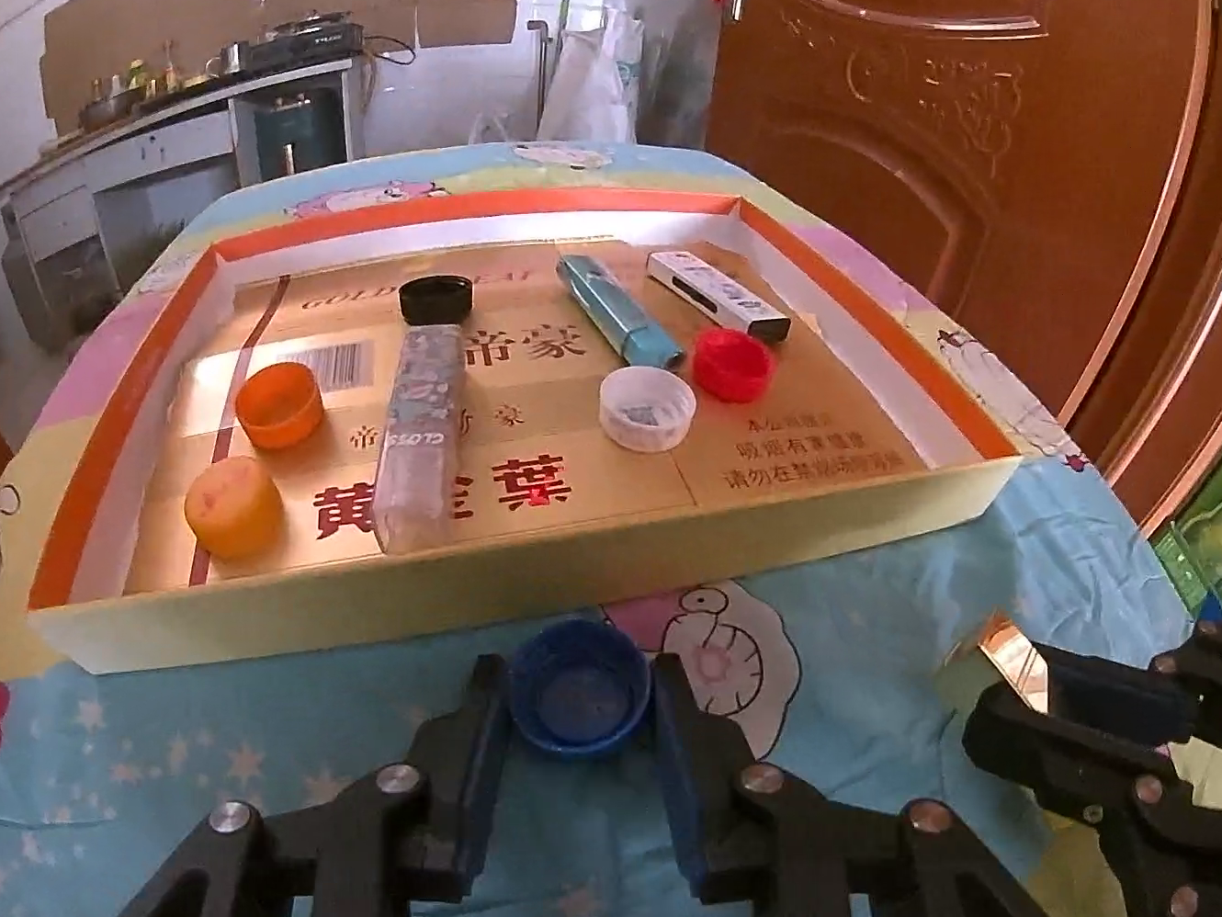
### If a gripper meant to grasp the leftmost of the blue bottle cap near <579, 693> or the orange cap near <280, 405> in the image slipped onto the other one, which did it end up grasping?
the blue bottle cap

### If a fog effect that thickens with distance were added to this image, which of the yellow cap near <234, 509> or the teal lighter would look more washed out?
the teal lighter

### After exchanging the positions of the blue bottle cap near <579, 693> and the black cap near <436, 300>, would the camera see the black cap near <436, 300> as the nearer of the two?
yes

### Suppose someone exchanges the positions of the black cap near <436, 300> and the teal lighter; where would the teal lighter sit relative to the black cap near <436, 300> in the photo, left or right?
left

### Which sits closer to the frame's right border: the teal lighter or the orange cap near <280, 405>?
the teal lighter

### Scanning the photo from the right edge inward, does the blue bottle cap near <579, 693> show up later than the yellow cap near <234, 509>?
no

